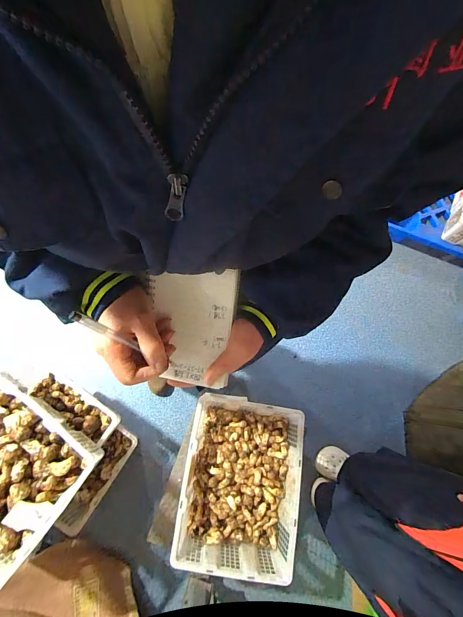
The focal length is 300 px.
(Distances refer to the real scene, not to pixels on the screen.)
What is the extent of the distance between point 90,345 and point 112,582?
84.1cm

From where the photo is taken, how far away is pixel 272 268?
36.0 centimetres

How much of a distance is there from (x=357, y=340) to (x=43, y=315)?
4.720 feet

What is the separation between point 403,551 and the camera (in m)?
0.662

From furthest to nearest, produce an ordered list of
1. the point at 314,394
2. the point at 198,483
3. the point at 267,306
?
1. the point at 314,394
2. the point at 198,483
3. the point at 267,306

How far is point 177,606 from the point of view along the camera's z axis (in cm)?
103.1

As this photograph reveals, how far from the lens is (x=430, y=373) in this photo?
1.304 metres

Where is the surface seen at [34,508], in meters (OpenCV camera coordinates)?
(-0.492, 0.499, 0.758)

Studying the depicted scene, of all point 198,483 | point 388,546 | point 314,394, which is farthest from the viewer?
point 314,394

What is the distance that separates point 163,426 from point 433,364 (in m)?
1.180

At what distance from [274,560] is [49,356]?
3.711 ft

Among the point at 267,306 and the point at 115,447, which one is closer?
the point at 267,306

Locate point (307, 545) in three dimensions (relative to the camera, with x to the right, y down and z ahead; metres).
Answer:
(0.281, 0.879, 1.127)

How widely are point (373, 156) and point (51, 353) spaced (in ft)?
4.748

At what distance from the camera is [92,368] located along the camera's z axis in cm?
127.8

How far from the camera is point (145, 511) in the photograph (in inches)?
42.94

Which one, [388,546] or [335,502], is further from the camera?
[335,502]

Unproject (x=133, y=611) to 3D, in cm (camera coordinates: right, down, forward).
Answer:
(-31.2, 96.7, 96.9)

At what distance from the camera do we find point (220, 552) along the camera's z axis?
0.909 m

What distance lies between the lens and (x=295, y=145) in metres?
0.148

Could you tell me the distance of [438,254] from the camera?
143.6 cm

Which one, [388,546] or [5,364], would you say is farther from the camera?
[5,364]

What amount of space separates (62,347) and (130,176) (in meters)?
1.363
